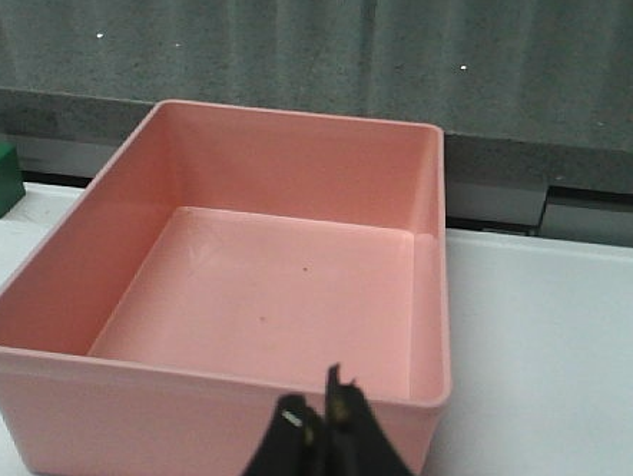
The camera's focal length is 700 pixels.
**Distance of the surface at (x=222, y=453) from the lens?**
About 36.1 centimetres

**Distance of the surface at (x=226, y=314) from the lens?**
About 51.8 centimetres

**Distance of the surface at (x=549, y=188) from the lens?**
About 62.3 centimetres

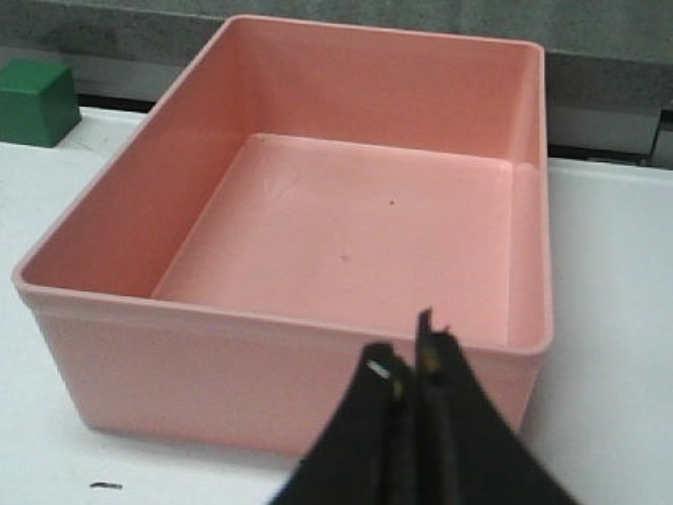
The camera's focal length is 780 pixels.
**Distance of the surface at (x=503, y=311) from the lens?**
About 48.3 centimetres

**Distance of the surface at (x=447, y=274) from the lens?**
About 50.9 centimetres

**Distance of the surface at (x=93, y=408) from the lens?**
About 40.7 centimetres

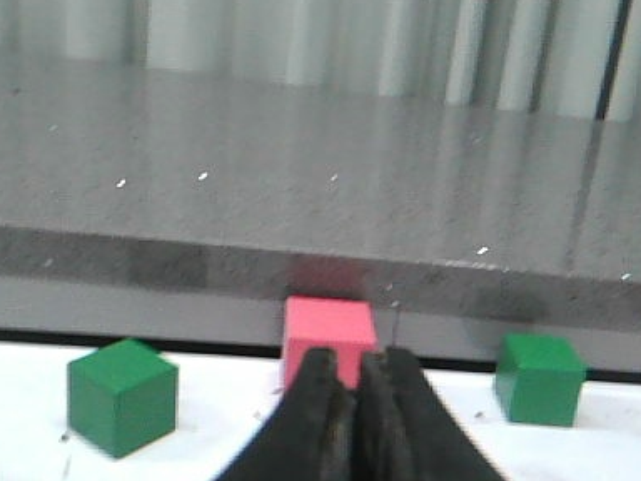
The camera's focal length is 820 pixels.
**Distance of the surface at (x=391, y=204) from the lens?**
About 72.3 centimetres

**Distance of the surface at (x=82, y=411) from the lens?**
About 51.3 centimetres

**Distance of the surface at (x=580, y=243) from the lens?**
About 68.2 centimetres

